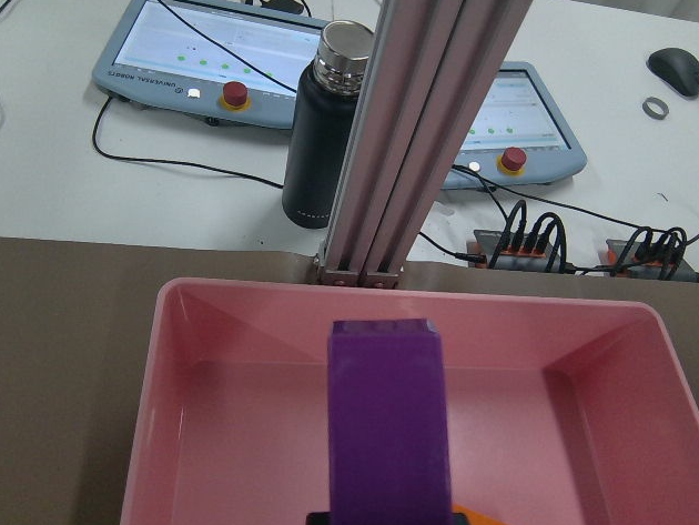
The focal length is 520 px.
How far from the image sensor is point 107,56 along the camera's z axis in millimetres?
645

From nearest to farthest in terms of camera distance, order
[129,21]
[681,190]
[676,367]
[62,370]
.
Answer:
[676,367] < [62,370] < [129,21] < [681,190]

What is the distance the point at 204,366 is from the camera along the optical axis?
0.372 m

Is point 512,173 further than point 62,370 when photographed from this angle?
Yes

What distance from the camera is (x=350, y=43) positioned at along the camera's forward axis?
0.423 metres

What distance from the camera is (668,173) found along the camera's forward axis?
2.503 feet

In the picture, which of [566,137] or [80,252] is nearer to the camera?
[80,252]

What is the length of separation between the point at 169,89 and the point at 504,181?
42.9 cm

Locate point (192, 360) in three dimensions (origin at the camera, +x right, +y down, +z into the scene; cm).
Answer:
(-11.1, 6.9, 36.6)

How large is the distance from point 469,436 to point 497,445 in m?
0.022

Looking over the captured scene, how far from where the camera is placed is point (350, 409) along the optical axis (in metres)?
0.130

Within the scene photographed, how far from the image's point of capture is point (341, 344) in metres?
0.134

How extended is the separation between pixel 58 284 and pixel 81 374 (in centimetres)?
7.7

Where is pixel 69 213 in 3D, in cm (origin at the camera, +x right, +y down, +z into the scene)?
(-29.7, -5.2, 54.9)

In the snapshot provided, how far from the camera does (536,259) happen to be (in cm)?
58.6

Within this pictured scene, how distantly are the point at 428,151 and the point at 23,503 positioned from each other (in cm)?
32.3

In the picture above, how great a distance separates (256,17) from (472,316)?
591mm

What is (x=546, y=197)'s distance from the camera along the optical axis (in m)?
0.690

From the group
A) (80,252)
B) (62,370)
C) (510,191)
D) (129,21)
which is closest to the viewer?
(62,370)

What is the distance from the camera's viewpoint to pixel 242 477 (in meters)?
0.337

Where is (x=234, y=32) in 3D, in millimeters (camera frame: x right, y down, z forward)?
(-158, -316, 712)

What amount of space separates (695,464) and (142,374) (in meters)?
0.361

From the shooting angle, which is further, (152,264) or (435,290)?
(435,290)
